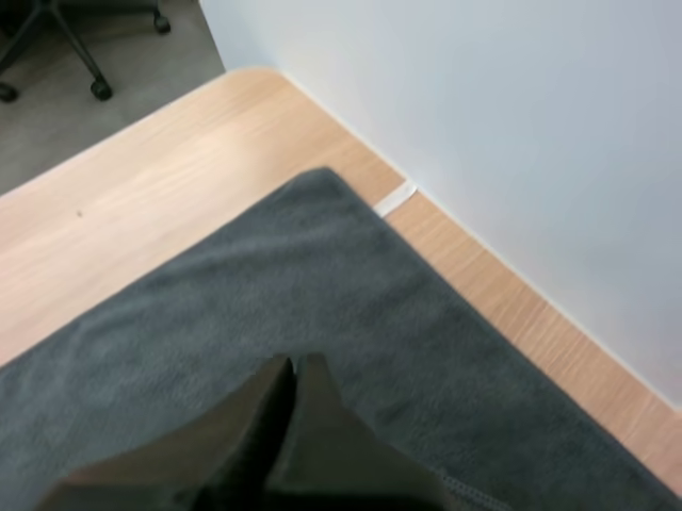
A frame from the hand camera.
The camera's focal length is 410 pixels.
the surface at 43,398 range from camera ... 25.7 centimeters
the surface at 353,174 / the surface at 472,231 distance ... 10.2 centimeters
depth of the surface at 353,174 ... 32.7 centimeters
the surface at 472,231 distance to camera ... 29.6 centimeters
the surface at 23,319 depth value ... 28.6 centimeters
the surface at 435,280 to the surface at 23,319 dist ... 28.7 centimeters
farther of the surface at 83,48 and the surface at 435,280 ... the surface at 83,48
